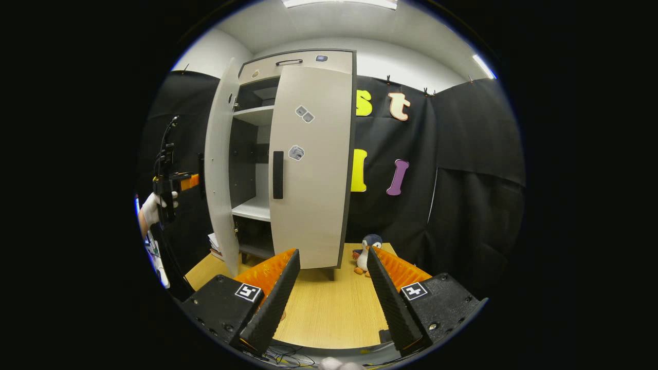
The penguin toy at 362,258 and the spot at pixel 359,89 sit about 123 centimetres from each other.
In the real scene, the spot at pixel 272,103 and the spot at pixel 351,113 are separated by 56 centimetres, point to point.
Looking through the camera, the penguin toy at 362,258 is about 65 centimetres away.
